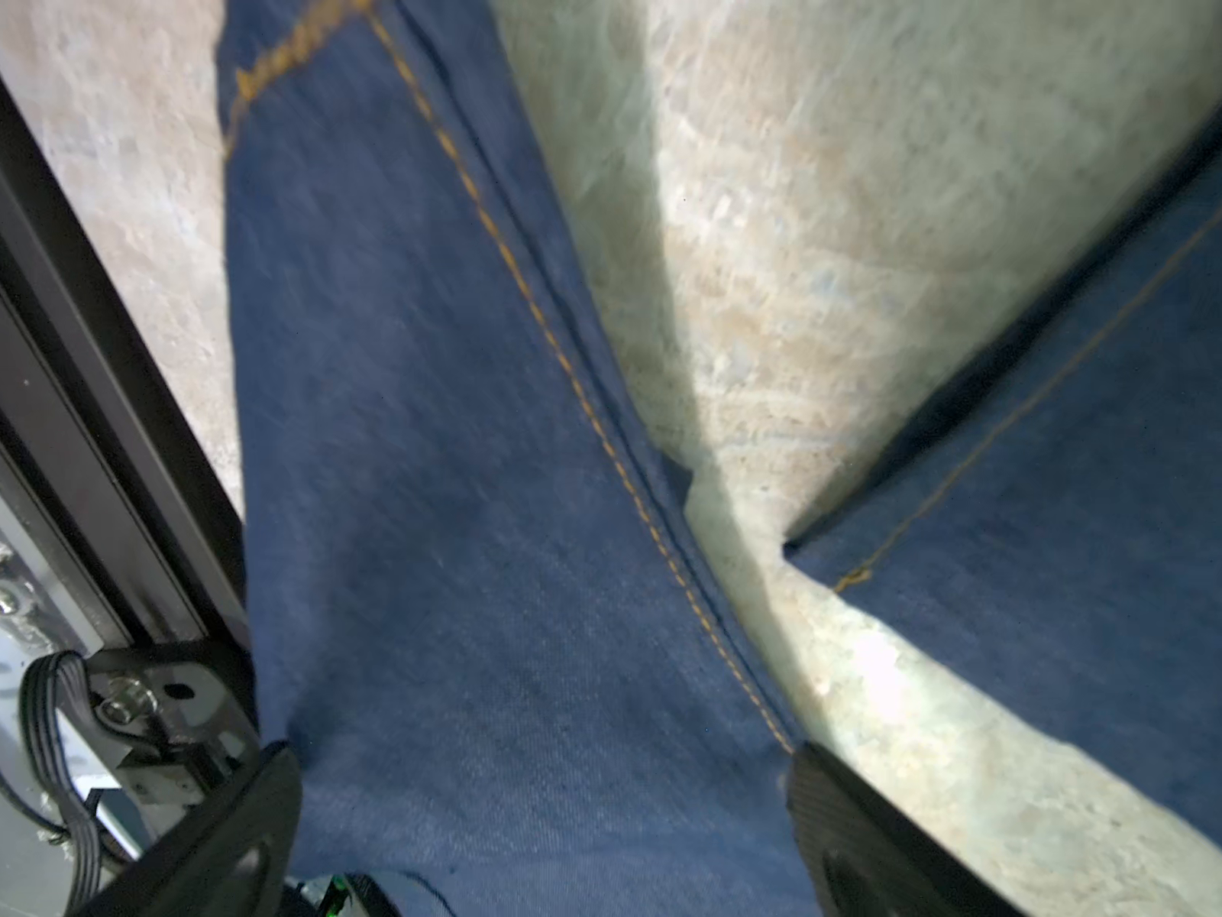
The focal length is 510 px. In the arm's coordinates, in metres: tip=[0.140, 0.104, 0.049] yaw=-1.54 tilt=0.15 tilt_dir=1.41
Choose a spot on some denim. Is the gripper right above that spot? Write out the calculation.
Denim: at (1065, 549)
Going straight down, the gripper lands at: (561, 602)
Offset right in the picture ≈ 0.106 m
Offset up in the picture ≈ 0.028 m
Picture right, in the arm's axes = (cos(yaw), sin(yaw)) = (cos(-1.54), sin(-1.54)) = (0.031, -1.000)
Picture up, in the arm's axes = (-sin(yaw), cos(yaw)) = (1.000, 0.031)
Move = offset right · picture right + offset up · picture up = 0.106 · (0.031, -1.000) + 0.028 · (1.000, 0.031) = (0.031, -0.105) m
Goal = tip + move = (0.140, 0.104) + (0.031, -0.105) = (0.171, -0.001) m
Length of the move = √(0.031² + (-0.105)²) = 0.109 m
Lined up (within 0.02 m)? 0.109 ≥ 0.02, so no
